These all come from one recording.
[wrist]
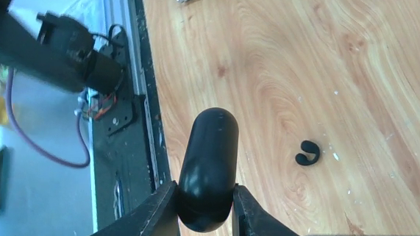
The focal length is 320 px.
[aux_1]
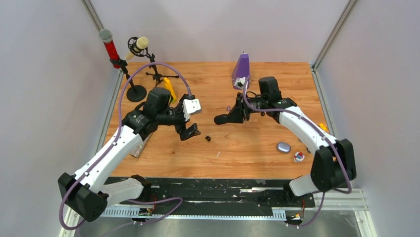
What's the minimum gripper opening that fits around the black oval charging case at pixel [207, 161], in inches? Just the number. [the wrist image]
1
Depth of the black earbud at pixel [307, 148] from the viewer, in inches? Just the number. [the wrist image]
13
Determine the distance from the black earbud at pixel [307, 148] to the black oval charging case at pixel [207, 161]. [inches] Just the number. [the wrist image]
9
